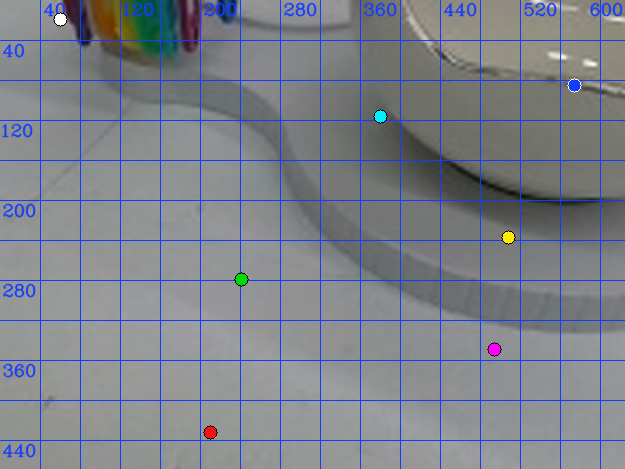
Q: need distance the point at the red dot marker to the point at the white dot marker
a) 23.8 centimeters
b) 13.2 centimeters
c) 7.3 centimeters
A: a
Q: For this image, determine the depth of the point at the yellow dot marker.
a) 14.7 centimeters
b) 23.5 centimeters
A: b
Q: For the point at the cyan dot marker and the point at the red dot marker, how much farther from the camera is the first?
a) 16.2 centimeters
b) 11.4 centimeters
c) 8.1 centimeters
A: c
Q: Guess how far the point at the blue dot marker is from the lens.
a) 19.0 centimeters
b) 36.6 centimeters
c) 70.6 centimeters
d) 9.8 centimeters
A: a
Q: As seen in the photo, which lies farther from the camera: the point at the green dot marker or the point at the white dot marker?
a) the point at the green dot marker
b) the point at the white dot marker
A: b
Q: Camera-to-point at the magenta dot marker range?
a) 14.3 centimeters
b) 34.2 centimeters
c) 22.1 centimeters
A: c
